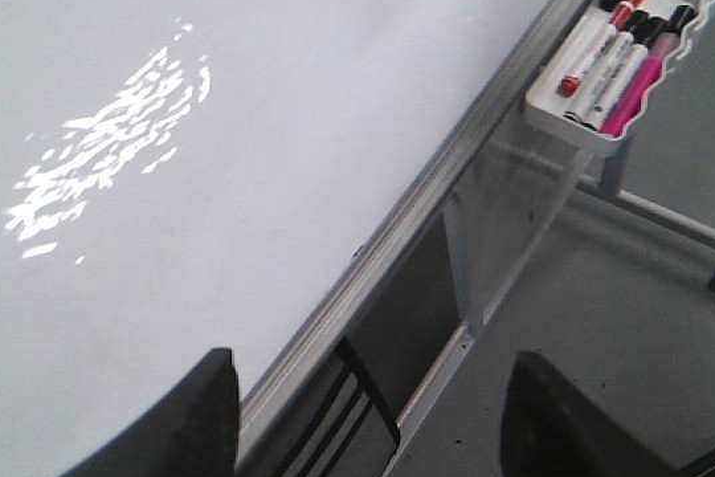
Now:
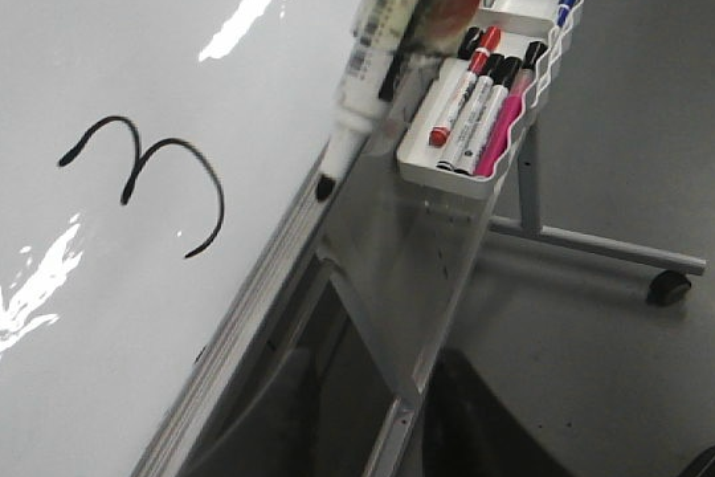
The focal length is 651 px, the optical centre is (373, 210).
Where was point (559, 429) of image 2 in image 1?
[593, 387]
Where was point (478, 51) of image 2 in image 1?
[623, 4]
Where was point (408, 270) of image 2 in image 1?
[504, 210]
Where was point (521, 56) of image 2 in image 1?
[666, 18]
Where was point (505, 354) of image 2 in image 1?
[555, 307]
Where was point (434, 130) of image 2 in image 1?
[566, 79]
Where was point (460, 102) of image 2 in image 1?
[595, 55]
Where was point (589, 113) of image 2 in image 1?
[693, 86]
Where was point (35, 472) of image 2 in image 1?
[216, 320]
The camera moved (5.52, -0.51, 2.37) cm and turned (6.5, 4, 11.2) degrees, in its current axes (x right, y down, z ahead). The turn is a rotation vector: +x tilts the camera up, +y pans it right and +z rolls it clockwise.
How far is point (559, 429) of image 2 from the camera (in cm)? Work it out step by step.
Same point in image 1: (593, 387)
Lens distortion: small
With the camera's turn undone = (593, 387) rotated by (-6.5, -4, -11.2) degrees = (588, 421)
Shift in x = 588 - 559 = 29 px
Pixels from centre = 588 - 373 = 215 px
Depth = (focal length · move right - pixels from centre · move ahead) / shift = (651 · 5.52 - 215 · 2.37) / 29 = (3593.52 - 509.55) / 29 = 3083.97 / 29 = 106.3 cm
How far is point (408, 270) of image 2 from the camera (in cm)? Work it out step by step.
Same point in image 1: (504, 210)
Lens distortion: small
With the camera's turn undone = (504, 210) rotated by (-6.5, -4, -11.2) degrees = (463, 262)
Shift in x = 463 - 408 = 55 px
Pixels from centre = 463 - 373 = 90 px
Depth = (focal length · move right - pixels from centre · move ahead) / shift = (651 · 5.52 - 90 · 2.37) / 55 = (3593.52 - 213.3) / 55 = 3380.22 / 55 = 61.5 cm
